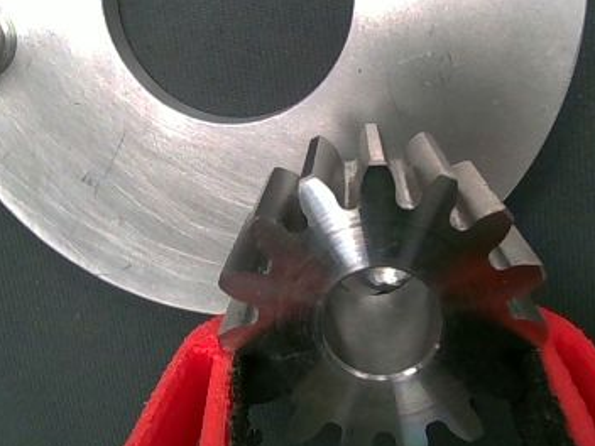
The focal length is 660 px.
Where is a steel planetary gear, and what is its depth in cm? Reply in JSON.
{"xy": [360, 255], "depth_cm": 7.8}
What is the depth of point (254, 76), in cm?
13.2
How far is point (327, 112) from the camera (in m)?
0.13
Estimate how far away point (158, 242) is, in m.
0.14
